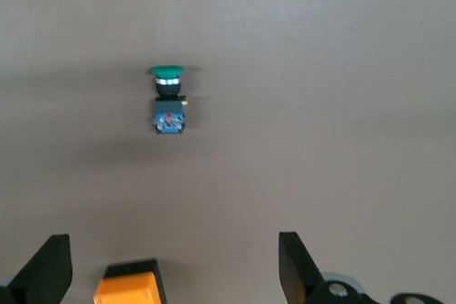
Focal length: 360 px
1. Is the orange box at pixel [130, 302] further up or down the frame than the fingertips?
down
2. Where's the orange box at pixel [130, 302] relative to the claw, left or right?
left
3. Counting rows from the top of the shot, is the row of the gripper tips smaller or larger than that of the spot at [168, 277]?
smaller
